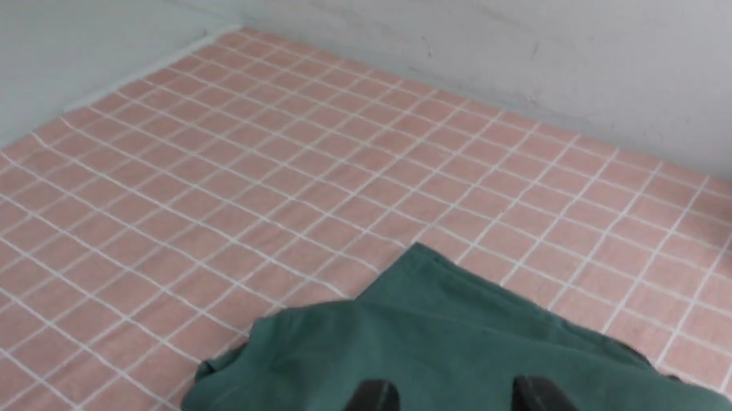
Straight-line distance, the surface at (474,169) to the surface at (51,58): 0.650 metres.
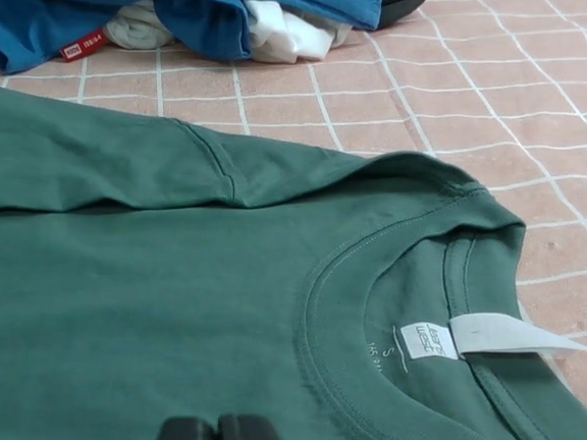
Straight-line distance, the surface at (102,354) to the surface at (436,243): 0.166 metres.
